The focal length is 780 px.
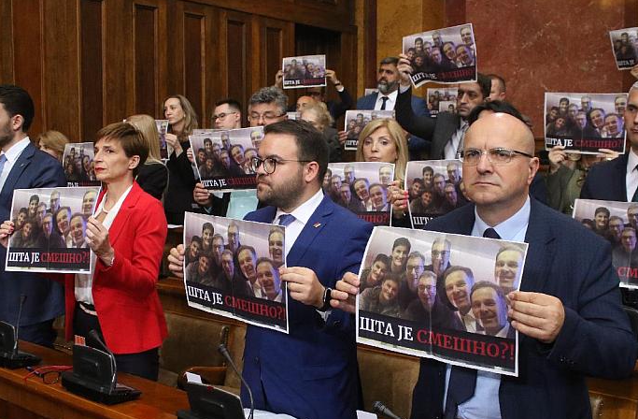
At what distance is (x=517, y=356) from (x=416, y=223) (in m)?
1.78

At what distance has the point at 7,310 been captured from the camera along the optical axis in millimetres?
3310

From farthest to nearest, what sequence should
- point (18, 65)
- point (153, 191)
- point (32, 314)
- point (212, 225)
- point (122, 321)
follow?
point (18, 65)
point (153, 191)
point (32, 314)
point (122, 321)
point (212, 225)

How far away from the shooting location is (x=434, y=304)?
177cm

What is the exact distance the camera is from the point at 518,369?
175 cm

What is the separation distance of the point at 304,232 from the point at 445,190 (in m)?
1.16

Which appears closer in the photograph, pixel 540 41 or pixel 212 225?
pixel 212 225

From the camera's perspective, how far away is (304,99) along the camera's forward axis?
580 centimetres

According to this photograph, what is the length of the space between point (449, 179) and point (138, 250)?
4.50ft

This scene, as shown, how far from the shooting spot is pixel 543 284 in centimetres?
183

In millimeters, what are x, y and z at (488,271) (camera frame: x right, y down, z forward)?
(362, 133, 1666)

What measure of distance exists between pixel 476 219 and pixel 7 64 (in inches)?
187

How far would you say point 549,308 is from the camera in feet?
5.33

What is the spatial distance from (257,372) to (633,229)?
1421 millimetres

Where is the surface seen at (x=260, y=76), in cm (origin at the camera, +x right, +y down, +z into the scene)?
(-61, -138, 805)

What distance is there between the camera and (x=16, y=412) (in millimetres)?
2635

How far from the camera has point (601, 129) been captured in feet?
13.4

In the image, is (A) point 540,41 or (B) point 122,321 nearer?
(B) point 122,321

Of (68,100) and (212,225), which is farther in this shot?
(68,100)

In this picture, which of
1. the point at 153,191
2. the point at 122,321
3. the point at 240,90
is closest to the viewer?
the point at 122,321

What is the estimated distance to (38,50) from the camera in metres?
5.98

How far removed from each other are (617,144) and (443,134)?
3.56 ft

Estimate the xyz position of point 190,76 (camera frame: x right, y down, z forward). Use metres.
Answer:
(-1.22, -1.26, 7.34)
